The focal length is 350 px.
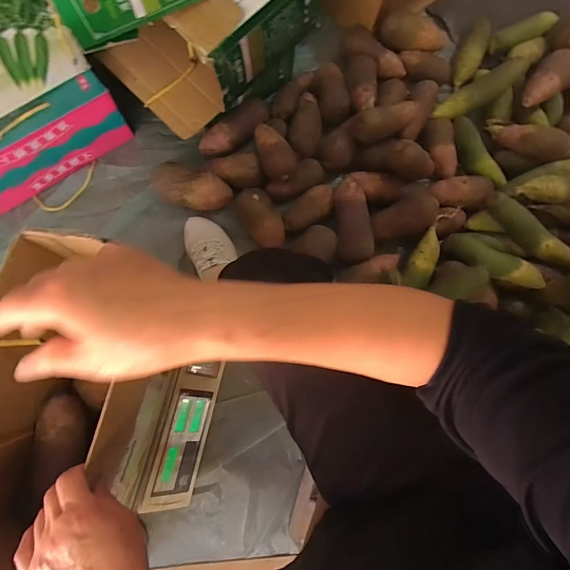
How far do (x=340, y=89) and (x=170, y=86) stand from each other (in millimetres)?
368

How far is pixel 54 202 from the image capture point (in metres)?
0.735

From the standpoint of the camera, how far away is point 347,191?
716 mm

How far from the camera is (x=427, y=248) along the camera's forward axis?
71.3 centimetres

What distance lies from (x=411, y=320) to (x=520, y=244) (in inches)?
26.63

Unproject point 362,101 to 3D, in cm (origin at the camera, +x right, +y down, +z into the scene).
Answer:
(17.2, -40.3, 76.1)

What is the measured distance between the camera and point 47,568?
0.274 metres

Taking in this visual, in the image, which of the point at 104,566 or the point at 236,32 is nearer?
the point at 104,566

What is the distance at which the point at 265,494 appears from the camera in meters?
0.656

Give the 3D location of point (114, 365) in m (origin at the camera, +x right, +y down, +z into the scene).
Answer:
(-0.096, 0.045, 0.193)

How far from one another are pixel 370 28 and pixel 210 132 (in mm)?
469

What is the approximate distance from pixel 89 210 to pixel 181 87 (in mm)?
323

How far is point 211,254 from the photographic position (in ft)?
2.151

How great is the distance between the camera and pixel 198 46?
54.0 centimetres

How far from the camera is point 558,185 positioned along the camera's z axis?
0.678 m

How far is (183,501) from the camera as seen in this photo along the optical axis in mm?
622

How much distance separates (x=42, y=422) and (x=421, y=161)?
0.791 m

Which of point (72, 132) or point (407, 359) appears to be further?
point (72, 132)

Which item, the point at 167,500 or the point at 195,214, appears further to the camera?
the point at 195,214

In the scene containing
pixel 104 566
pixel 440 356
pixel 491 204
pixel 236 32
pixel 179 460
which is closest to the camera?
pixel 440 356

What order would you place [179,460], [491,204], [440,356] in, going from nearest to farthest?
1. [440,356]
2. [179,460]
3. [491,204]

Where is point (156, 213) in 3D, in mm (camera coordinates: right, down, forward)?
(-290, -163, 783)

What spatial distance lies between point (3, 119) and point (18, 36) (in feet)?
0.521
